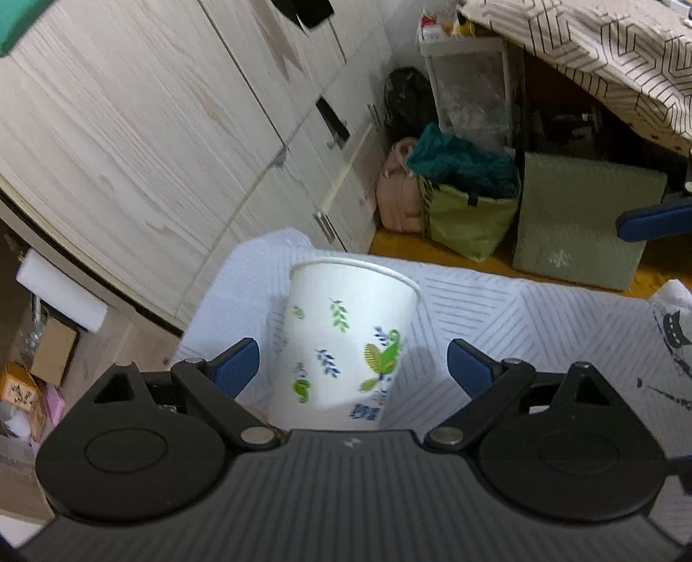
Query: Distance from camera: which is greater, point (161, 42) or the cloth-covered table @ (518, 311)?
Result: Point (161, 42)
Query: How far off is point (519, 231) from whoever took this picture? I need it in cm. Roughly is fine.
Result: About 74 cm
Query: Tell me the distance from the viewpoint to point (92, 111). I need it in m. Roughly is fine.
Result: About 0.26 m
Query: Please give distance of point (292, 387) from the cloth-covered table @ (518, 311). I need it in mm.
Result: About 129 mm
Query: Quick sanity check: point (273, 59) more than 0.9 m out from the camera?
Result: No
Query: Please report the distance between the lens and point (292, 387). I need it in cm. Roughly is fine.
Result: About 13 cm
